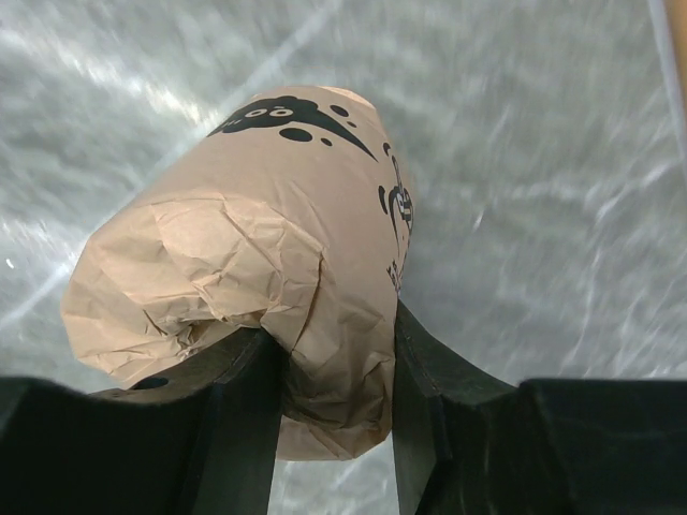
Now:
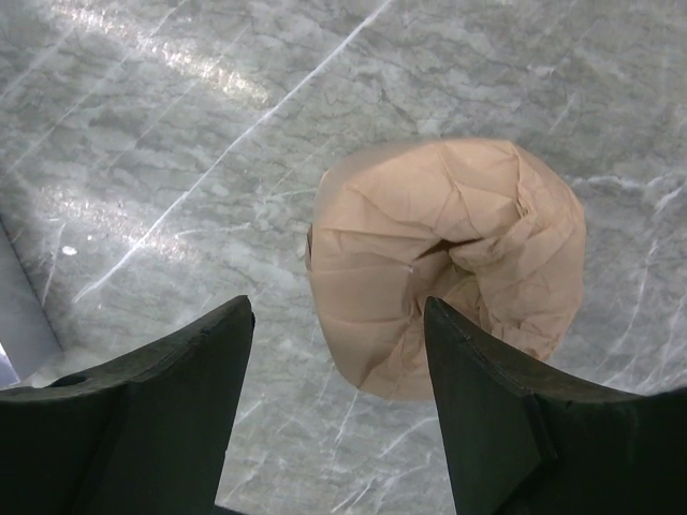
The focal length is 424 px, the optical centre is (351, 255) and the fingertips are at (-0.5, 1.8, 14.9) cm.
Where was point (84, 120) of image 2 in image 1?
[3, 140]
